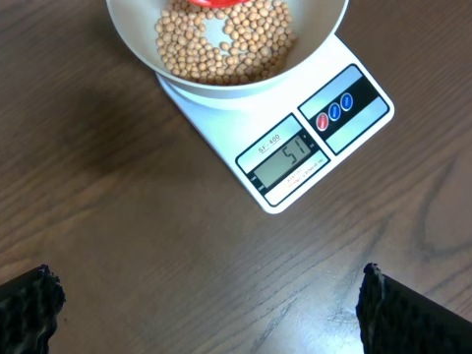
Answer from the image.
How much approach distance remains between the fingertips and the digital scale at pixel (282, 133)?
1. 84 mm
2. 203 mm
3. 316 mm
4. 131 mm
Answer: 2.
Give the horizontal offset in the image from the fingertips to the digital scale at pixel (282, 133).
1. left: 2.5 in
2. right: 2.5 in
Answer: 2.
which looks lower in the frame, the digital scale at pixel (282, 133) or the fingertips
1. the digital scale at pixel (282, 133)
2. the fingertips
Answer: 2.
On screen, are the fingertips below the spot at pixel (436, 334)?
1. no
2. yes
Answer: 1.
